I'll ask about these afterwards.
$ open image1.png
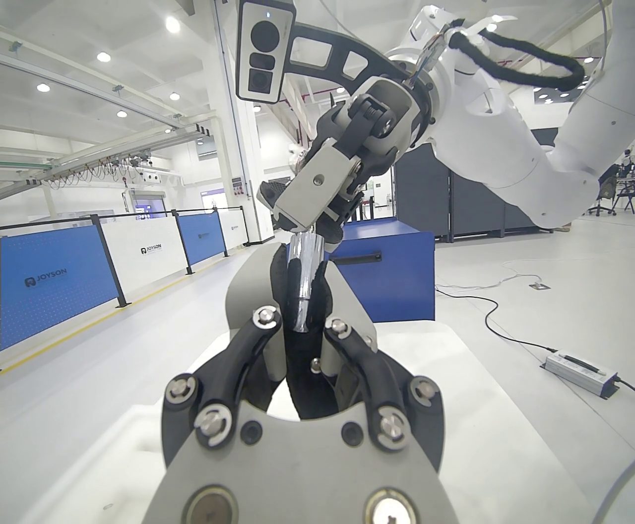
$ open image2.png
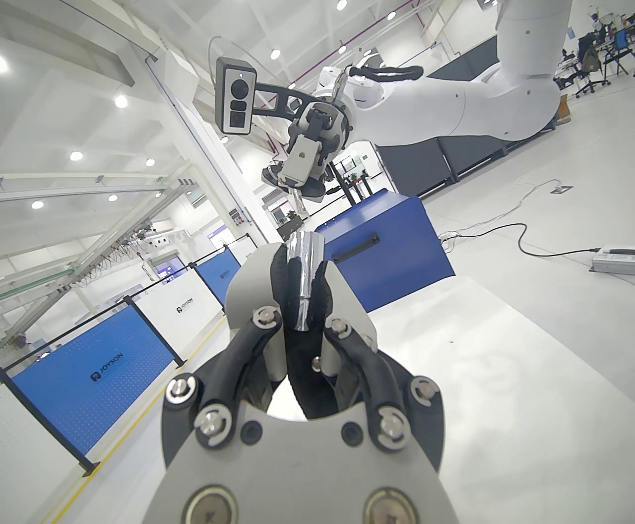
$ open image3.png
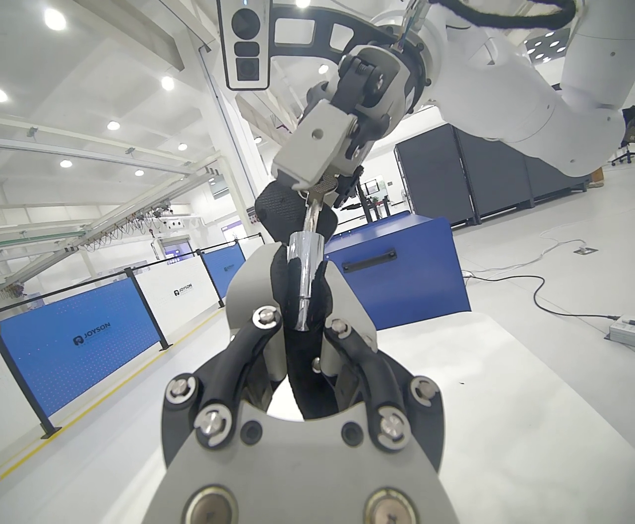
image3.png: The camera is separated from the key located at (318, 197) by fourteen centimetres.
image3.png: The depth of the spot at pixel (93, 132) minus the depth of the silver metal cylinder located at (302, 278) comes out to four hundred fourteen centimetres.
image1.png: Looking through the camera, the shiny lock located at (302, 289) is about twelve centimetres away.
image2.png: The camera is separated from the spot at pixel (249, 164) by seven hundred fifty-seven centimetres.
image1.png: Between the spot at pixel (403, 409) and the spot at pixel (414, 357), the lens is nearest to the spot at pixel (403, 409).
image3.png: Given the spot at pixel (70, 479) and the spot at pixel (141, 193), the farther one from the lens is the spot at pixel (141, 193).
